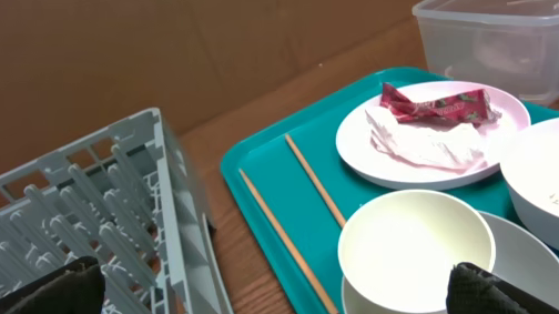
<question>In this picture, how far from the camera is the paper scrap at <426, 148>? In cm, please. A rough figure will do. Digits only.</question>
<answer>36</answer>
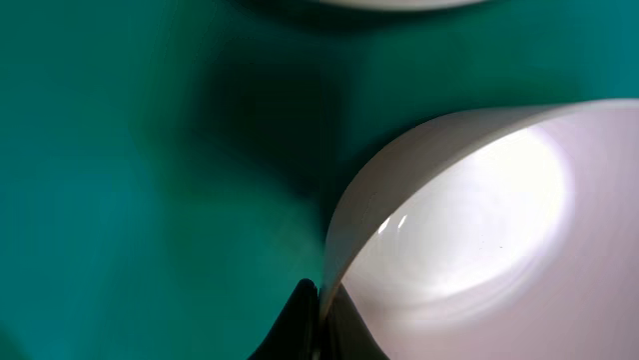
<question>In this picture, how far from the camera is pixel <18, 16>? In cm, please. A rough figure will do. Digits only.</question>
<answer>9</answer>
